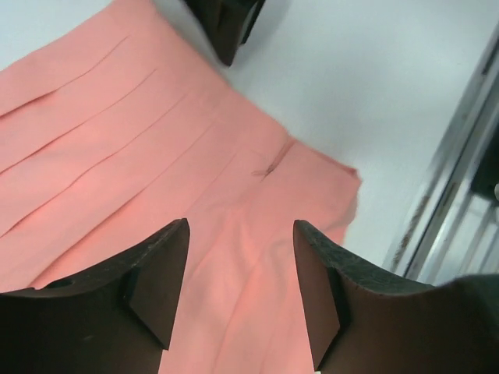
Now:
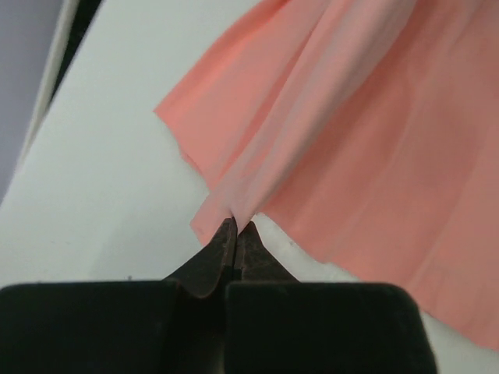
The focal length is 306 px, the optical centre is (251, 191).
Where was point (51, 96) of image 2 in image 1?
out of view
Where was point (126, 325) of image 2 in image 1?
on the gripper
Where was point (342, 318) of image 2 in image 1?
on the gripper
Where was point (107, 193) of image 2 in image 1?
out of view
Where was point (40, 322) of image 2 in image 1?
on the gripper
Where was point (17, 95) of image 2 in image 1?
out of view
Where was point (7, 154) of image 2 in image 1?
out of view
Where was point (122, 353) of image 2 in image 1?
on the gripper
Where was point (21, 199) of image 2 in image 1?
out of view
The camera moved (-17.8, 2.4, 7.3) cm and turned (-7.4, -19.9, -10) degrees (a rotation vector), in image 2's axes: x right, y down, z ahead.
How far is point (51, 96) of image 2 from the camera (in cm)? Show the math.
Same point in image 1: out of view, so can't triangulate
Depth by eye ≈ 42.1 cm
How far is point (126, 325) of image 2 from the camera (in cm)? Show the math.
Same point in image 1: it moves with the camera, so can't triangulate
Depth by eye ≈ 3.1 cm
